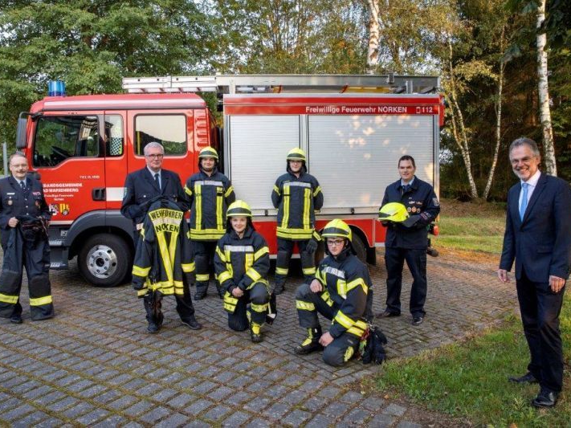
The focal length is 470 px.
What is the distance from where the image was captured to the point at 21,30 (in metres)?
11.2

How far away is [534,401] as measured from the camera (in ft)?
10.5

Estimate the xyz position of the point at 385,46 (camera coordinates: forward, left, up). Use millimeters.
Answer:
(16794, -3540, 5966)

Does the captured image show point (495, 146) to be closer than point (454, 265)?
No

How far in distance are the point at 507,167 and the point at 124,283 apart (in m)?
17.8

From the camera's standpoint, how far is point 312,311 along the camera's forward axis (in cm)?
413

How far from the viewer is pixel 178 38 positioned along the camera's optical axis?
12753 millimetres

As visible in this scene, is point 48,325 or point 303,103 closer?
point 48,325

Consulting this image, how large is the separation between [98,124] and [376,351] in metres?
4.61

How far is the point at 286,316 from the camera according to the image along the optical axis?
5242 millimetres

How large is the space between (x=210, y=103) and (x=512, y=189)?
29.7 ft

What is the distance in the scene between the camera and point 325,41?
52.5 feet

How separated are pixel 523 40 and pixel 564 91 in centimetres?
1260

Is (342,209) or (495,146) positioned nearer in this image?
(342,209)

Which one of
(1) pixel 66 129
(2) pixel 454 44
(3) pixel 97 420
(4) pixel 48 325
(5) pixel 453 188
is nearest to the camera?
(3) pixel 97 420

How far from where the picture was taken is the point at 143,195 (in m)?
4.85

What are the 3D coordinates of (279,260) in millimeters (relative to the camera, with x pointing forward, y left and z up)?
(6172, 73, -609)

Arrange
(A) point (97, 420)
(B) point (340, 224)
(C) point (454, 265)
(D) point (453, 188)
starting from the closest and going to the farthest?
(A) point (97, 420) → (B) point (340, 224) → (C) point (454, 265) → (D) point (453, 188)

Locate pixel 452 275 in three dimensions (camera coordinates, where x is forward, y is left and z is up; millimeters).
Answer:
(7505, -2654, -970)

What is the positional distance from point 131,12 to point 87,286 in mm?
6880

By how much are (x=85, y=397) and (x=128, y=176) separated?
7.48 feet

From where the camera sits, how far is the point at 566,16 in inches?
154

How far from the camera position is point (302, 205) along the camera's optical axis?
608 cm
